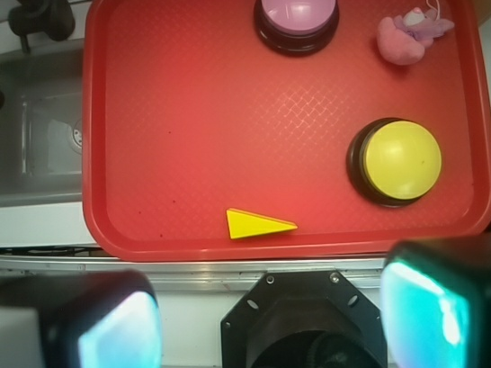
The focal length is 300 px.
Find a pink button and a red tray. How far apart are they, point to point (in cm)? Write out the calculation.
Pink button: at (297, 8), depth ≈ 28.4 cm
Red tray: at (181, 142), depth ≈ 30.8 cm
Gap in the image plane ≈ 17.5 cm
Depth gap = 30.8 − 28.4 = 2.4 cm
Straight-line distance = √(gap in the image plane² + depth gap²) = √(17.5² + 2.4²) = 17.7 cm
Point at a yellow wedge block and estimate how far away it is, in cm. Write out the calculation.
Position in the image: (256, 223)
Edges: (227, 224), (294, 224)
Size in pixels = 294 − 227 = 67 px
Actual size ≈ 6.5 cm
Distance from the camera = focal length × actual size / size in pixels = 300 × 6.5 / 67 = 29.1 cm
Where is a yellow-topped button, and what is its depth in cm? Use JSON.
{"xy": [397, 163], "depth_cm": 26.8}
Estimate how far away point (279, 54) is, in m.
0.314
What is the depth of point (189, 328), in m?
0.302
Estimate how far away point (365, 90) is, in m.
0.311
